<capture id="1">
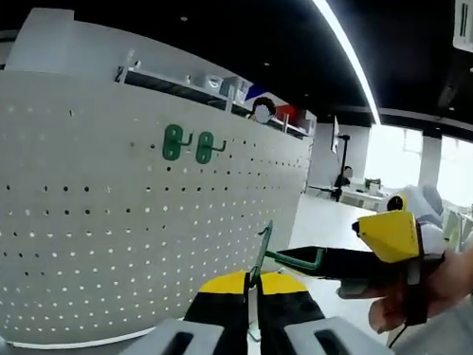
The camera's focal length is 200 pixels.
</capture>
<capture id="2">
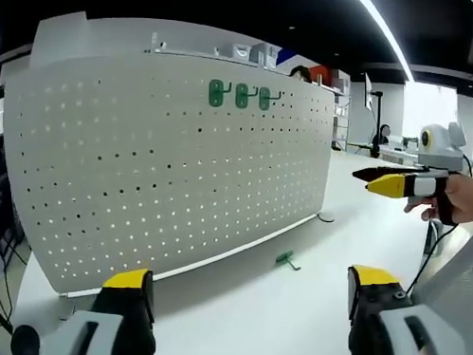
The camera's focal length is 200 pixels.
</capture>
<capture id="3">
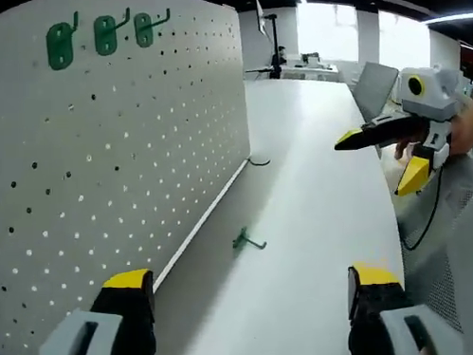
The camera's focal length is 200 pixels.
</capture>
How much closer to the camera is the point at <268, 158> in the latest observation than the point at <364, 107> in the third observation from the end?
353.0 cm.
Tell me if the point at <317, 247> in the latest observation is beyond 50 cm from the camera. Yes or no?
No.
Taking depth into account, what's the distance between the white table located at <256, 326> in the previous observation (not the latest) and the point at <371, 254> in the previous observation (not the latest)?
32.1 cm.
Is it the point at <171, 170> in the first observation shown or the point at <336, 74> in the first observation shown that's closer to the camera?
The point at <171, 170> in the first observation shown.
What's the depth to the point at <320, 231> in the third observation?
30.5 cm.
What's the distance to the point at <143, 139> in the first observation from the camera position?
21.1 cm.
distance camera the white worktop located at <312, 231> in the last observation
30.7 cm.
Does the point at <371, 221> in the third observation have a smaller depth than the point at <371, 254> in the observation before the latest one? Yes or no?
Yes.
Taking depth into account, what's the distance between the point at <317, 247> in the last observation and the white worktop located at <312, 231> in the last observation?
3.5 cm.
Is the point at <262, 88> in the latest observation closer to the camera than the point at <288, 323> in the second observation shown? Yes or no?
No.
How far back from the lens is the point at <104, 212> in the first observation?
19.1 cm.
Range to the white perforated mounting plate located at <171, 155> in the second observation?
28.8 cm.
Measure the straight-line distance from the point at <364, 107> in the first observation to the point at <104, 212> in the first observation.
539.7 cm.
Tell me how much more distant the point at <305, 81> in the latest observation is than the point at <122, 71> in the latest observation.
144.8 cm.
